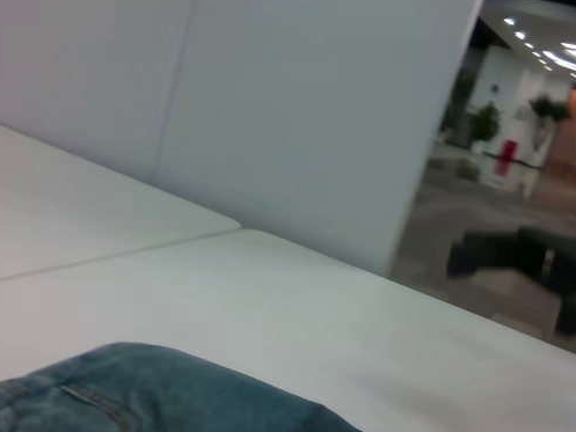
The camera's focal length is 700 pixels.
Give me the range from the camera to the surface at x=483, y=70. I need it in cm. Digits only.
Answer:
499.8
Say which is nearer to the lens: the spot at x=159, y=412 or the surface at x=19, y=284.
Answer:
spot at x=159, y=412
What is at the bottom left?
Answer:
Blue denim-like fabric
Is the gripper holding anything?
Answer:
No, the dark gripper at the right edge doesn't appear to be holding anything.
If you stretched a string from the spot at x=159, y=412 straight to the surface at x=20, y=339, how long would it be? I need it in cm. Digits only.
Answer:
13.7
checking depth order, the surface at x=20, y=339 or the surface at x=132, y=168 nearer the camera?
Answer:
surface at x=20, y=339
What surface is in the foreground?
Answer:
It is a plain white tabletop with a seam across it.
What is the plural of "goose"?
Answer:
Geese
